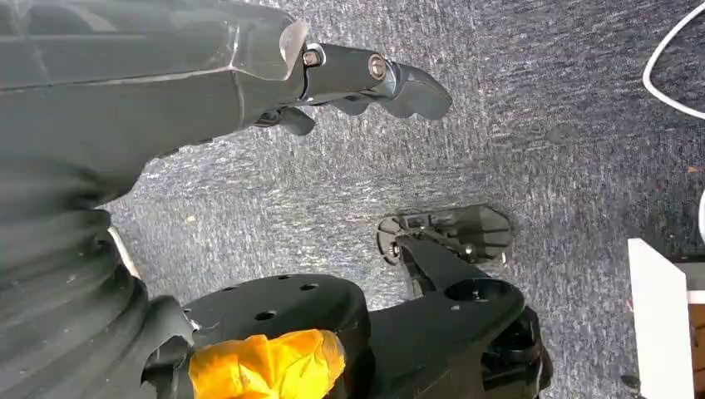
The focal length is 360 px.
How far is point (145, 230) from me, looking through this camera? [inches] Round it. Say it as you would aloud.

thirty-seven inches

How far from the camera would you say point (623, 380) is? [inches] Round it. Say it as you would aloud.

eighteen inches

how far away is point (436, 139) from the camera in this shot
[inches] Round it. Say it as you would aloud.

twenty-two inches

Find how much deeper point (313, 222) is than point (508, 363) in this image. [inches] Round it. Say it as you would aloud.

twenty inches

